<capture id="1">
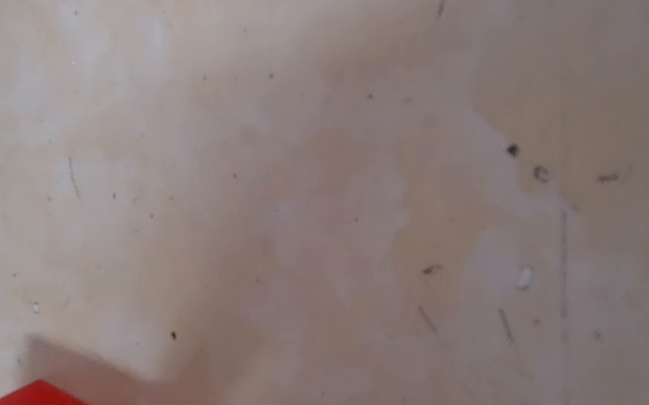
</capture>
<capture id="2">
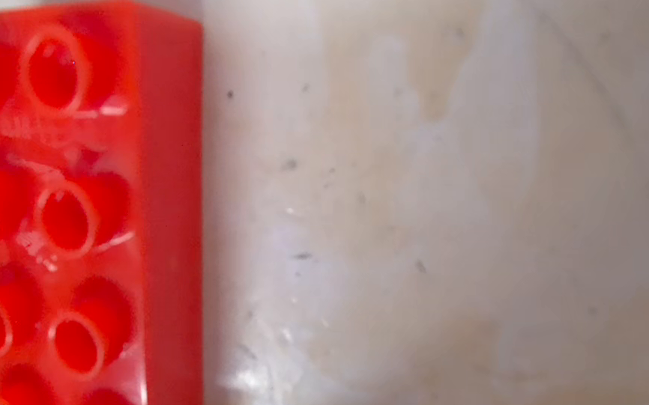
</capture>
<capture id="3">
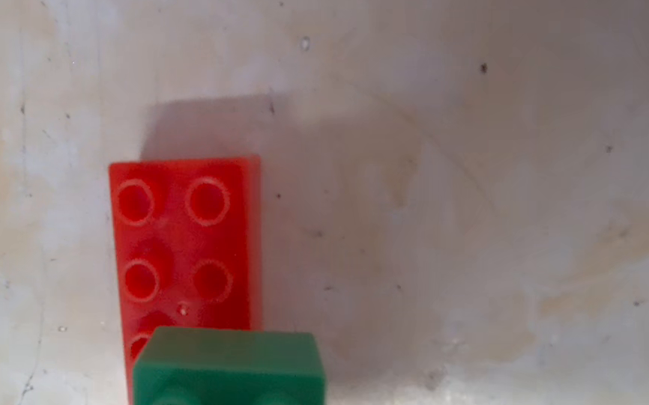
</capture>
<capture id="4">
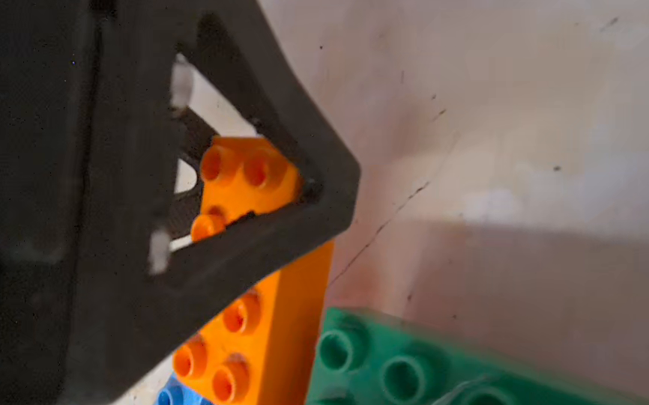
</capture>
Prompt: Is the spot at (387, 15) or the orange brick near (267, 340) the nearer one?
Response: the orange brick near (267, 340)

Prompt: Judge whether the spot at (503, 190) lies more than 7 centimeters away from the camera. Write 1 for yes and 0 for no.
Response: 1

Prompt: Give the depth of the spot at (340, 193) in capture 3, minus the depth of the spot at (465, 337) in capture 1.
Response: 2.4 centimeters

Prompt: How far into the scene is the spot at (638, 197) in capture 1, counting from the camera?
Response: about 10.2 centimeters

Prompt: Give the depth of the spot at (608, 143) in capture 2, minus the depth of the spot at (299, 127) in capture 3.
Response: -5.6 centimeters

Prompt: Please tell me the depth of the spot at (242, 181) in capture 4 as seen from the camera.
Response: about 12.1 centimeters

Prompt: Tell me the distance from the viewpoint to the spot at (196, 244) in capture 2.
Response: about 7.8 centimeters

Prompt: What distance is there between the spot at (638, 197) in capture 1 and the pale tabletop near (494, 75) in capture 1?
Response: about 3.1 centimeters

